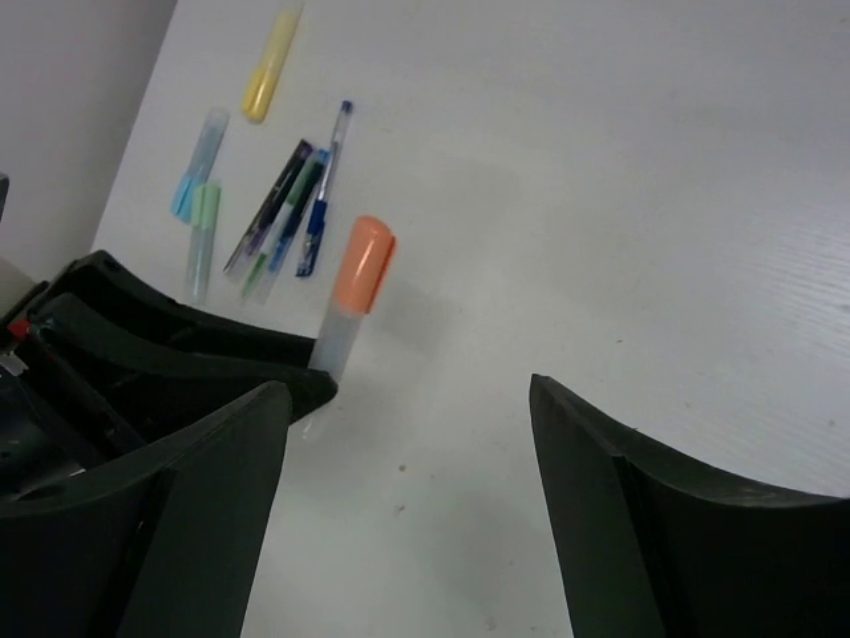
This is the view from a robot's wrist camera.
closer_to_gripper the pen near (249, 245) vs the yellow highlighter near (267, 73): the pen
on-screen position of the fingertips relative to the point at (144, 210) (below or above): below
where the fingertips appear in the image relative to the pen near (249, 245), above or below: below
